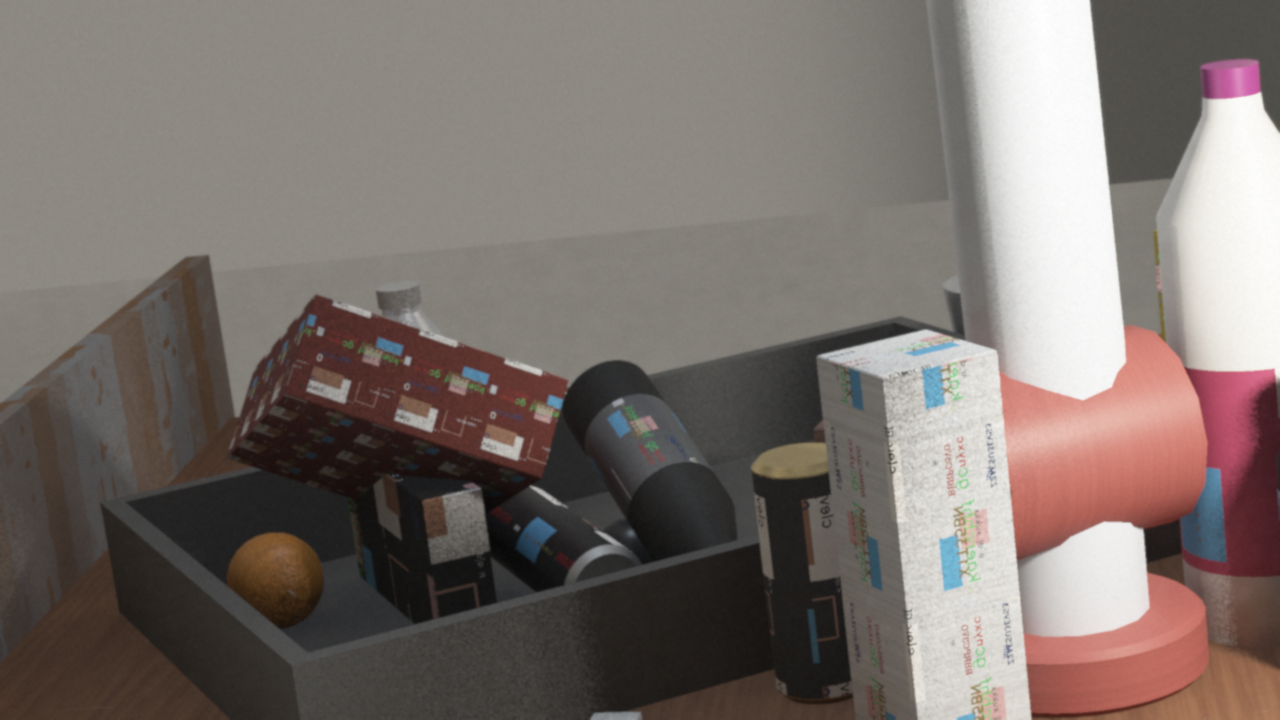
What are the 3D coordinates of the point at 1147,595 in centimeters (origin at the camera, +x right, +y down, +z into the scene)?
(27.0, 12.5, 146.8)

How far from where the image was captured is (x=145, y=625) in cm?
173.4

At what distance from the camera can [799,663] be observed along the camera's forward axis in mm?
1481

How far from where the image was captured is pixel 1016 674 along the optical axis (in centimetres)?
138.8

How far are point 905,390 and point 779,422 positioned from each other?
0.64 meters

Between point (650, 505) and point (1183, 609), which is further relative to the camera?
point (650, 505)

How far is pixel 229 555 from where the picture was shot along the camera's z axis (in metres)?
1.81

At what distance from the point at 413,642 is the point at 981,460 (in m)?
0.32

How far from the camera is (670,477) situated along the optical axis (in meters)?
1.64

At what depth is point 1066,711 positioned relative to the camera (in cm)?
142.3

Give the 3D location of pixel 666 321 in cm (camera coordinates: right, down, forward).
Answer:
(5.1, -7.4, 531.5)

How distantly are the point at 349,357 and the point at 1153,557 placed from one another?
493mm

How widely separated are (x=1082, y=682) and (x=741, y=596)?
0.21 m

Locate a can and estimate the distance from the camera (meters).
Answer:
(551, 543), 1.641 meters

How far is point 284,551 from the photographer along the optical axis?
1.69 m

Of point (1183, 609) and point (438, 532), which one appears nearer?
point (1183, 609)

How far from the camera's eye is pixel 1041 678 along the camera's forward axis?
1423 mm

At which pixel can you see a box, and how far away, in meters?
(393, 408), 1.576 meters

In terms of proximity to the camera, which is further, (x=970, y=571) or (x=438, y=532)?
(x=438, y=532)
